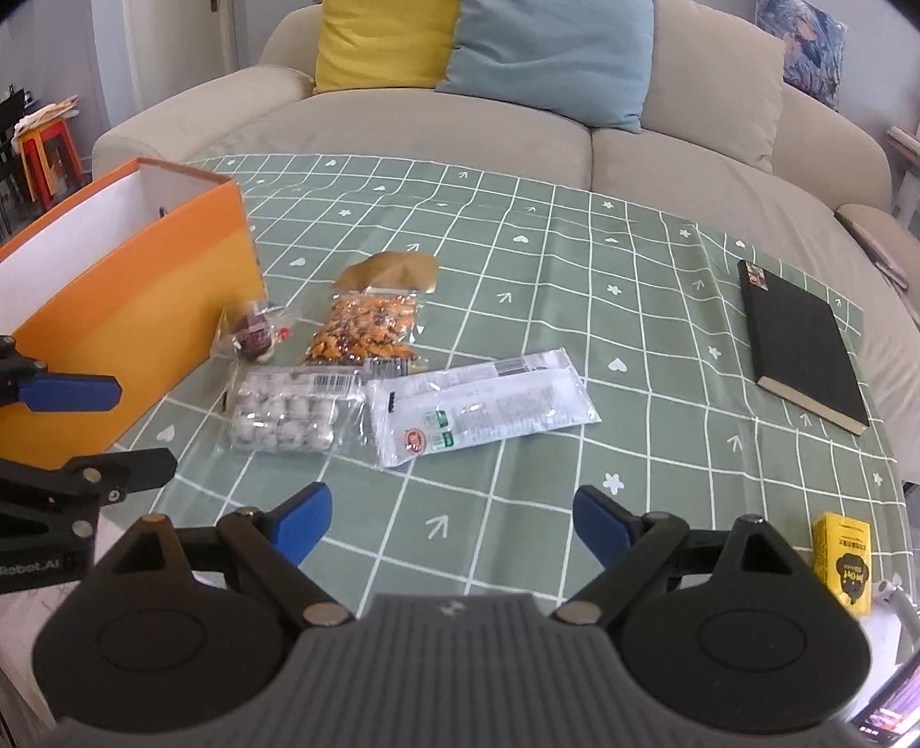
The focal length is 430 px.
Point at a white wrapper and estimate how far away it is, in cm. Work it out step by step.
Pixel: (476, 406)
Edges: (371, 427), (581, 379)
Apparent size = sqrt((581 - 371)^2 + (427 - 379)^2) = 215 px
Real size ≈ 13.8 cm
Distance from the camera = focal length * real size / apparent size = 430 * 13.8 / 215 = 27.6 cm
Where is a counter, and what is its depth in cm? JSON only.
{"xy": [575, 276], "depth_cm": 36.9}
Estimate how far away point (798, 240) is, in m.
0.485
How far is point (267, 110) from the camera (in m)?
0.798
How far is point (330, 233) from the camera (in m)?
0.403
